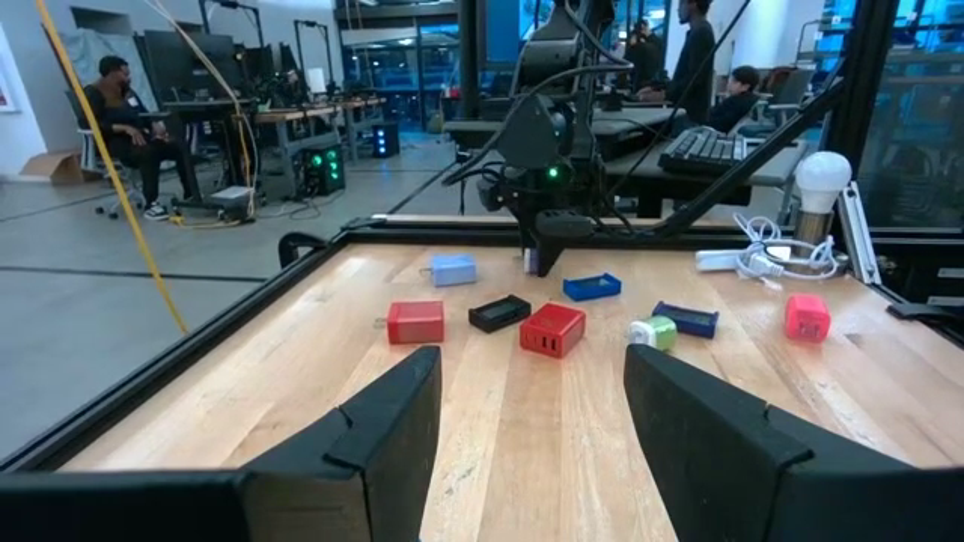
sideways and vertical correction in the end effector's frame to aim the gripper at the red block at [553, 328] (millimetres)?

53 mm to the right / 149 mm down

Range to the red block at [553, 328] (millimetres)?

about 462 mm

